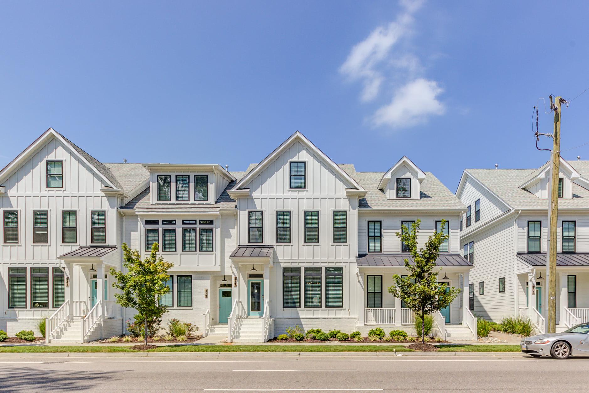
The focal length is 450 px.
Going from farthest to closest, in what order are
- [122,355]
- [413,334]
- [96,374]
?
[413,334], [122,355], [96,374]

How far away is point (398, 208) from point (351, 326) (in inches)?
268

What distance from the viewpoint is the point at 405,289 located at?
1873 cm

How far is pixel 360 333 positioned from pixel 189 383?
12.5 m

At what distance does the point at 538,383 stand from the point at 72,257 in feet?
66.6

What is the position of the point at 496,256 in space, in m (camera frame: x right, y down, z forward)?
(12.32, 3.68, 27.67)

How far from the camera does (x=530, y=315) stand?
23.6 meters

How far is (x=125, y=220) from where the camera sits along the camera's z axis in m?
25.1

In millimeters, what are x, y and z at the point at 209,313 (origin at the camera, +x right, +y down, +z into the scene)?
(-4484, 6148, 23812)

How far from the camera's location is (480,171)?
31062 mm

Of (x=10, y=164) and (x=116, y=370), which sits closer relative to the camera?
(x=116, y=370)

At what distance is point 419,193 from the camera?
25781 millimetres

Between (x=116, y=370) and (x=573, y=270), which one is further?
(x=573, y=270)

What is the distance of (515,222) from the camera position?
83.4ft

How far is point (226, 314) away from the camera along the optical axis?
2475 cm

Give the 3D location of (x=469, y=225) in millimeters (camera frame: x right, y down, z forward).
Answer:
(12542, 2068, 32469)

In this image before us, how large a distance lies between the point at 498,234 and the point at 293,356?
1676 cm

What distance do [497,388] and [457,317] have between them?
47.4 feet

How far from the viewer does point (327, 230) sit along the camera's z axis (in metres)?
24.2

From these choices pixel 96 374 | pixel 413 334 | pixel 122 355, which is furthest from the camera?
pixel 413 334

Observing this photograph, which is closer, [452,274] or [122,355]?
[122,355]

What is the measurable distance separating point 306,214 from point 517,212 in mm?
11738

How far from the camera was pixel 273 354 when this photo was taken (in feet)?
56.2
